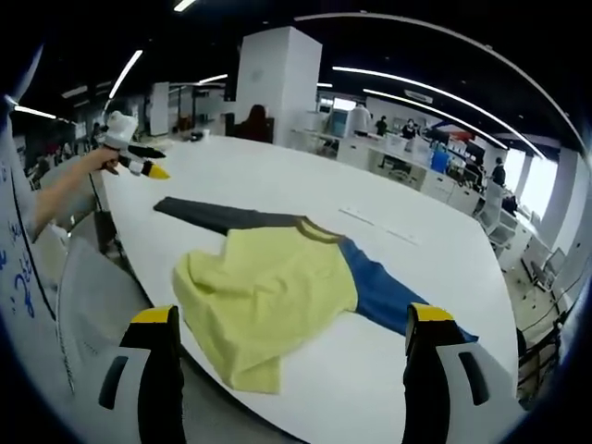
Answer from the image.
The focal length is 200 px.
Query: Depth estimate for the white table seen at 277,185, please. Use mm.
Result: 746
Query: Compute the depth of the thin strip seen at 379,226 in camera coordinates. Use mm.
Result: 582
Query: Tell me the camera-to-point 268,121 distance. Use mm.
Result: 2652
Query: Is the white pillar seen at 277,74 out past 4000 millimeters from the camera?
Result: no
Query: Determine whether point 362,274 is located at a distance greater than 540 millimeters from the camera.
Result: no
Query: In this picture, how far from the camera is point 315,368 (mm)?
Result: 224
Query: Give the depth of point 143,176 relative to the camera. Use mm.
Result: 740
